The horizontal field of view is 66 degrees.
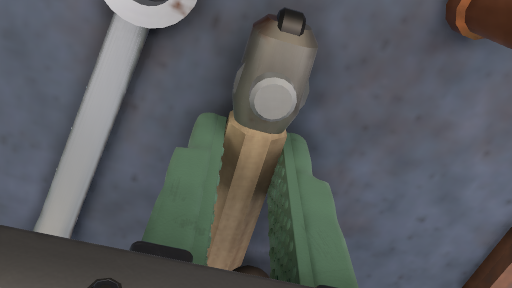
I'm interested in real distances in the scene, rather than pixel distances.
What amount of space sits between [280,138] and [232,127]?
0.016 metres

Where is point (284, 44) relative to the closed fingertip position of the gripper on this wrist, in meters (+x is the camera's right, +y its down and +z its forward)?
(0.011, -0.029, -0.038)

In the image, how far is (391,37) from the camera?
0.142 meters

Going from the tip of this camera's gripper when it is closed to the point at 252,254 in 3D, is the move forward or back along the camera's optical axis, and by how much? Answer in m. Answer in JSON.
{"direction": "forward", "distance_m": 0.038}

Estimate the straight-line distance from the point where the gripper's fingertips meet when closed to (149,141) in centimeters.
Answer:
4.1

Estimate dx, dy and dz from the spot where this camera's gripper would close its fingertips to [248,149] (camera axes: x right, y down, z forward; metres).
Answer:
(0.001, 0.001, -0.022)

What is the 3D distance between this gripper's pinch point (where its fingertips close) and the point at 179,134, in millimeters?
29

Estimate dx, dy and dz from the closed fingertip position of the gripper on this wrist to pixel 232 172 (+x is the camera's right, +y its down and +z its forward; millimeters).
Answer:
(-5, 9, -18)

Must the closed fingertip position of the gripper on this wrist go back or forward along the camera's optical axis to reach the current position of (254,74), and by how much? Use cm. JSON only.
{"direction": "back", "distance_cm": 3.4}

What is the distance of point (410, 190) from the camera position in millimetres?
174

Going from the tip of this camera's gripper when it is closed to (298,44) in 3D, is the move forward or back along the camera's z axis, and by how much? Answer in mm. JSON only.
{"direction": "back", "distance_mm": 38}

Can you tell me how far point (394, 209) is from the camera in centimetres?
17.9

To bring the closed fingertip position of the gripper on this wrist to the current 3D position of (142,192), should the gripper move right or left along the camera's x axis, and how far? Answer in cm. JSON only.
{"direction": "left", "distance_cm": 4.6}

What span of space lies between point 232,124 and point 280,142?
1.7 cm

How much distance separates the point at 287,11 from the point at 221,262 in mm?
96

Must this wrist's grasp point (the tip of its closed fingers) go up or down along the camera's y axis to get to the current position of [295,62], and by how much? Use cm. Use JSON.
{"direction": "up", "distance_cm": 2.5}

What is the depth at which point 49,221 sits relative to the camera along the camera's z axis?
17.2cm

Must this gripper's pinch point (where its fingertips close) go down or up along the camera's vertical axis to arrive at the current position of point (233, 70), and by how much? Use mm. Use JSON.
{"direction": "up", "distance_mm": 28}

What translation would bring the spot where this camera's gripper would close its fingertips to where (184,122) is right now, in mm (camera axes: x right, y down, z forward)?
(-25, -9, 5)

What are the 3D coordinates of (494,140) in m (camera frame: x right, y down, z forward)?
(0.098, -0.001, 0.163)
